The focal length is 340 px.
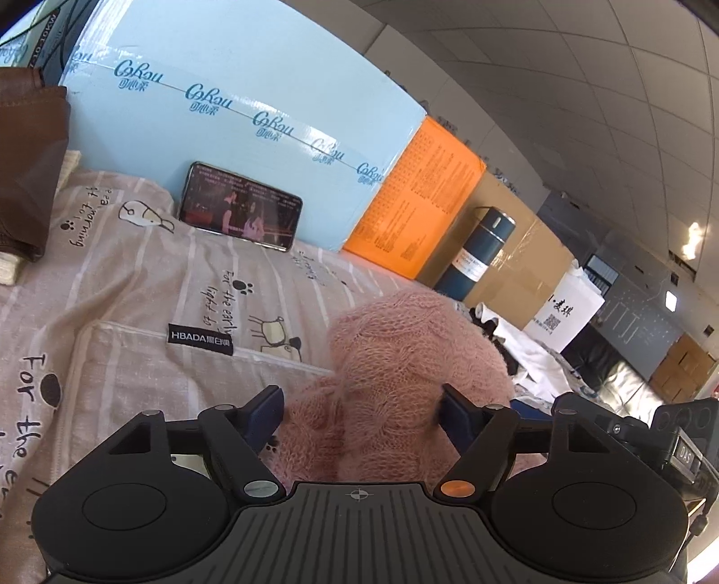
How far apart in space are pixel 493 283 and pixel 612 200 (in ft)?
15.399

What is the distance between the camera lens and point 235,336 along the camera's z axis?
0.231 metres

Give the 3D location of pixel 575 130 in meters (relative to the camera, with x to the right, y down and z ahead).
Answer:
(2.462, -2.055, 2.853)

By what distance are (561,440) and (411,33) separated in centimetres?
454.8

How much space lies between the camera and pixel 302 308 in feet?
1.032

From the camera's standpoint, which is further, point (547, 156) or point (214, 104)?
point (547, 156)

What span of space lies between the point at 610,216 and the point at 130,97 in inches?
240.29

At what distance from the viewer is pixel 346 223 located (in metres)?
0.519

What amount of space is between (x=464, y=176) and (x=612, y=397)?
67.87 inches

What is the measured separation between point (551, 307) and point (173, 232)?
1.022 metres

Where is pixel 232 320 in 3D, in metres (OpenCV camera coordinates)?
(-0.098, 0.009, 0.243)

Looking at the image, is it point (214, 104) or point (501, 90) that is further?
point (501, 90)

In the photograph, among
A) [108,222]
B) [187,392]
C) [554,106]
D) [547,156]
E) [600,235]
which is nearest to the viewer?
[187,392]

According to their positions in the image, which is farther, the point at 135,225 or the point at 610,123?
the point at 610,123

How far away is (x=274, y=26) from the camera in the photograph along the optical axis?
26.2 cm

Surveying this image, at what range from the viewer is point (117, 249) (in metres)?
0.211

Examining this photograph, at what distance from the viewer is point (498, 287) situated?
784 millimetres

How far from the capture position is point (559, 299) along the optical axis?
0.915 m

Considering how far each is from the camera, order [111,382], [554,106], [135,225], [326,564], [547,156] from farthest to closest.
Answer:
1. [547,156]
2. [554,106]
3. [135,225]
4. [111,382]
5. [326,564]

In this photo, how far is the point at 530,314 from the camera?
85.5cm

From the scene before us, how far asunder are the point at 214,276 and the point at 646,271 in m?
6.756

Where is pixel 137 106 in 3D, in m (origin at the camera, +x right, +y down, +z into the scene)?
(-0.230, -0.210, 0.241)

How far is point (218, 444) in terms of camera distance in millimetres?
75
